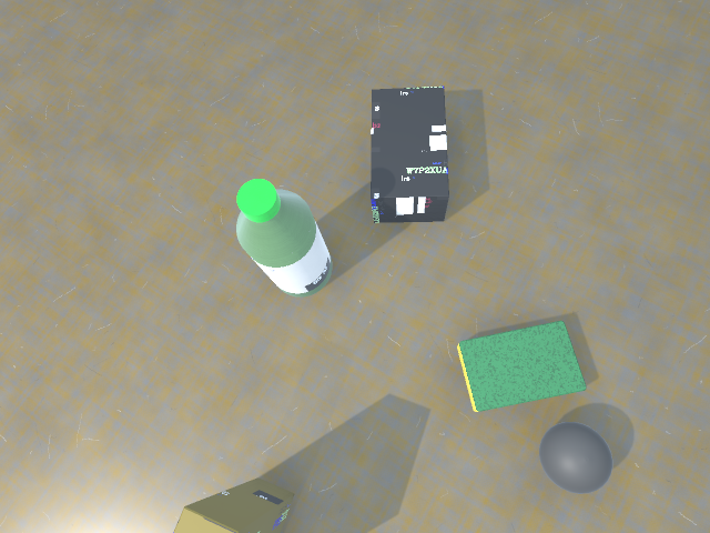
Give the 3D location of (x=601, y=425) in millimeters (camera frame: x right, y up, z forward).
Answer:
(226, -146, 432)

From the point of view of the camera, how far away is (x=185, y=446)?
1.511 feet

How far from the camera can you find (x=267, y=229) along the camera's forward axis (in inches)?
14.35

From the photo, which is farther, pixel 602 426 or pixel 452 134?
pixel 452 134

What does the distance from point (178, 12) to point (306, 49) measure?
19.5cm

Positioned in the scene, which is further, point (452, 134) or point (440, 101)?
point (452, 134)

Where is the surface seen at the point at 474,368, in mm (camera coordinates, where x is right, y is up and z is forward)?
(110, -93, 434)

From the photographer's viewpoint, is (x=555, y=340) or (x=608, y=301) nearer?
(x=555, y=340)

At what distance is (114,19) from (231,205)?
0.345 m

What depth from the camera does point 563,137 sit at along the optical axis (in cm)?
52.6

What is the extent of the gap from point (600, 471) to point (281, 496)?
0.263 meters

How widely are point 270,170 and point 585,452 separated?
16.56 inches

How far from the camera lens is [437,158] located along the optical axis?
0.463 m

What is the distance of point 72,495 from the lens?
1.497 feet

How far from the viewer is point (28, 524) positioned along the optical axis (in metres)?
0.452

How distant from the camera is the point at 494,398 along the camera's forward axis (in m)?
0.424

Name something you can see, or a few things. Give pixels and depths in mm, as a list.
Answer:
- box [408,156]: 467 mm
- bottle [283,238]: 373 mm
- ball [576,458]: 375 mm
- sponge [520,366]: 430 mm

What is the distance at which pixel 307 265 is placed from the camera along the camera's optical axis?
42.4 cm
